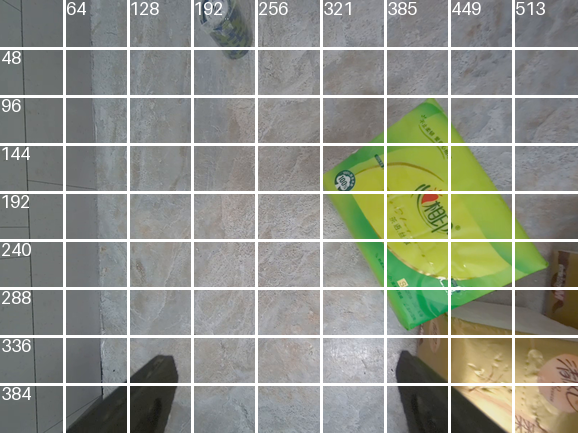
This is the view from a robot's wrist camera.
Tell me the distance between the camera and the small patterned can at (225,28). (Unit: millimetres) Somewhere near 240mm.
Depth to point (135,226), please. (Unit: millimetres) 326mm from the camera.
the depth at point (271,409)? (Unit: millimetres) I'd estimate 267mm.
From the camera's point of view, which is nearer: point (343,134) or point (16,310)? point (343,134)
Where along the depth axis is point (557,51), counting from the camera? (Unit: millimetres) 203mm or so.
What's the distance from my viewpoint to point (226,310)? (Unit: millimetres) About 285mm from the camera.
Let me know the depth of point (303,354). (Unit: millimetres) I'd say 258mm.
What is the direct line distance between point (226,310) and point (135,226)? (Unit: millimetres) Close to 166mm.
